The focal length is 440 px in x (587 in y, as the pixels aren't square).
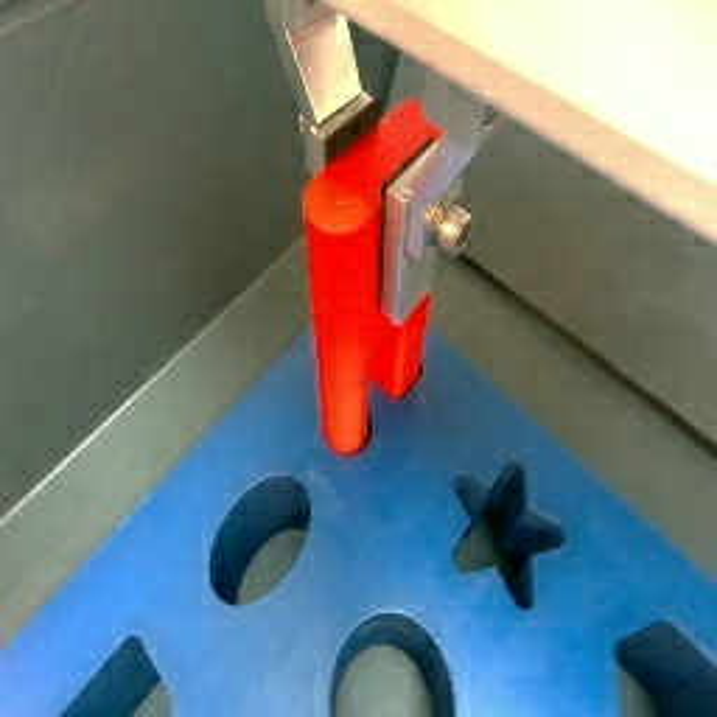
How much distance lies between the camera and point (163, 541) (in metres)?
0.174

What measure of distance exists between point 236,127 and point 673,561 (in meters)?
0.266

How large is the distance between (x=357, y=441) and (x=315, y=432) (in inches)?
0.84

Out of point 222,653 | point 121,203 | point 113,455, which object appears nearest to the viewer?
point 222,653

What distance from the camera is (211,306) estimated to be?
11.18 inches

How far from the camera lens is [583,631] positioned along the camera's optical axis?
15.8cm

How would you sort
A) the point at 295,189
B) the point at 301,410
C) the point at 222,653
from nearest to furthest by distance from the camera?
the point at 222,653 → the point at 301,410 → the point at 295,189

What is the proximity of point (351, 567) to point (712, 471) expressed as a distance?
0.213m

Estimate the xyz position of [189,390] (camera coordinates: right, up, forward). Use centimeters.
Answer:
(-9.8, -1.5, 26.4)

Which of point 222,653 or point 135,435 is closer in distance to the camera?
point 222,653

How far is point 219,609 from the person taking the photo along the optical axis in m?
0.163

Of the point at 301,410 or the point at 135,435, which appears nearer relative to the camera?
the point at 301,410

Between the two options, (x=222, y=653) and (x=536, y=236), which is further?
(x=536, y=236)

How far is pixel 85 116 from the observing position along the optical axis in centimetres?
20.0

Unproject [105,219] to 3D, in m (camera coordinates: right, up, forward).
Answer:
(-0.125, 0.053, 0.221)

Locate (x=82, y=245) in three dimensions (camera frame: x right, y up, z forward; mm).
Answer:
(-134, 43, 217)

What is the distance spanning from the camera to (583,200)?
0.262 meters

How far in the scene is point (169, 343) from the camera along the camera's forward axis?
0.887 feet

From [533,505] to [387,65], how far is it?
9.87 inches

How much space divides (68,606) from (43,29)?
0.176 metres

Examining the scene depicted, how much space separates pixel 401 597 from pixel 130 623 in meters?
0.101

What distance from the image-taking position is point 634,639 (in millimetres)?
167

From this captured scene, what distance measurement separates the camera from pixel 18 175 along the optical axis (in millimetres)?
190
